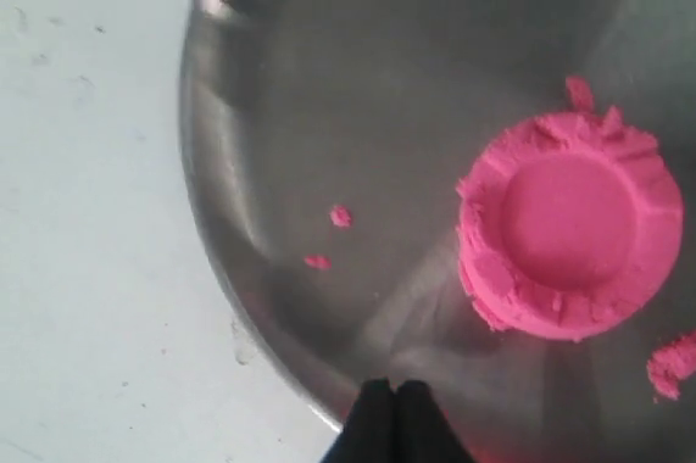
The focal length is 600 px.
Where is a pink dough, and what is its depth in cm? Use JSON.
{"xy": [569, 228], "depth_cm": 17.4}
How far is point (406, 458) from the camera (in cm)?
8.9
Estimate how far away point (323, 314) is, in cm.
21.0
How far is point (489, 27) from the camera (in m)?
0.214
